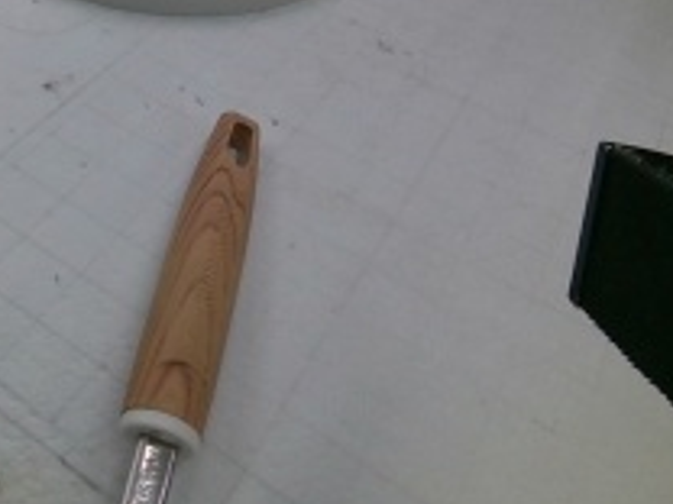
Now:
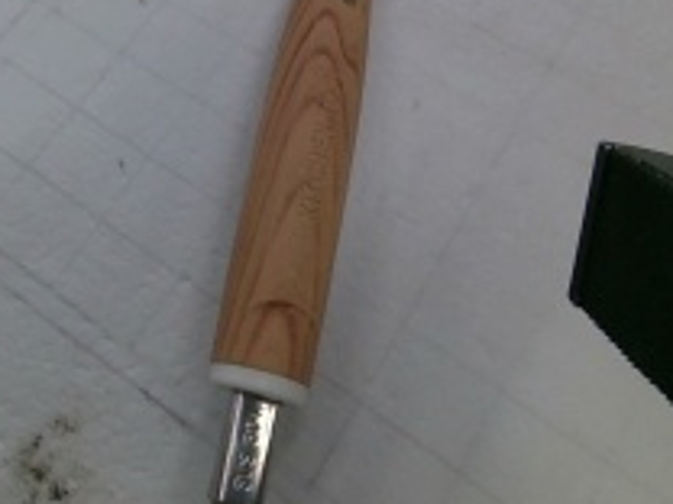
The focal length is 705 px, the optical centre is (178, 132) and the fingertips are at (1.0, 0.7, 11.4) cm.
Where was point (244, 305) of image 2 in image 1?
[150, 364]
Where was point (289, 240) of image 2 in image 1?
[188, 317]
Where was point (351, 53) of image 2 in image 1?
[240, 197]
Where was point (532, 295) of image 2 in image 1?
[383, 387]
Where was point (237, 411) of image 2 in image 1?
[141, 453]
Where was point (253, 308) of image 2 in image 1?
[158, 365]
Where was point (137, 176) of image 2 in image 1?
[68, 288]
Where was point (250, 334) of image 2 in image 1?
[154, 385]
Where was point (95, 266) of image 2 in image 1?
[28, 356]
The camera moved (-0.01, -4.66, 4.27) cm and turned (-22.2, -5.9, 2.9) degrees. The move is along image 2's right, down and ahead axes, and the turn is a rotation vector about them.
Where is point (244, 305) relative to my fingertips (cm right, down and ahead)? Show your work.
Same point in image 1: (150, 364)
Lens distortion: small
Corrected for the turn = (150, 364) rotated by (22.2, 5.9, -2.9) degrees = (228, 82)
Shift in y = 82 − 305 = -223 px
Pixels from centre = 82 − 132 = -50 px
Depth = (focal length × move down − pixels from centre × move ahead) ÷ shift = (705 × (-4.66) − (-50) × 4.27) ÷ (-223) = (-3285.3 − (-213.5)) ÷ (-223) = -3071.8 ÷ (-223) = 13.8 cm
Right of the camera = (x − centre x) × depth ÷ focal length = (244 − 178) × 13.8 ÷ 705 = 1.3 cm
Down from the camera = (y − centre y) × depth ÷ focal length = (305 − 132) × 13.8 ÷ 705 = 3.4 cm
From the fingertips = (right, down, depth) − fingertips = (1.3, 3.4, 13.8) − (1.0, 0.7, 11.4) = (0.3, 2.7, 2.4) cm
Between the fingers? no
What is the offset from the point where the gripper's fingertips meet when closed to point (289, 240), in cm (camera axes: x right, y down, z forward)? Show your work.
Same point in image 1: (188, 317)
Lens distortion: small
Corrected for the turn = (188, 317) rotated by (22.2, 5.9, -2.9) degrees = (263, 37)
Shift in y = 37 − 240 = -203 px
Pixels from centre = 37 − 132 = -95 px
Depth = (focal length × move down − pixels from centre × move ahead) ÷ shift = (705 × (-4.66) − (-95) × 4.27) ÷ (-203) = (-3285.3 − (-405.65)) ÷ (-203) = -2879.65 ÷ (-203) = 14.2 cm
Right of the camera = (x − centre x) × depth ÷ focal length = (289 − 178) × 14.2 ÷ 705 = 2.2 cm
Down from the camera = (y − centre y) × depth ÷ focal length = (240 − 132) × 14.2 ÷ 705 = 2.2 cm
From the fingertips = (right, down, depth) − fingertips = (2.2, 2.2, 14.2) − (1.0, 0.7, 11.4) = (1.2, 1.5, 2.8) cm
Between the fingers? no
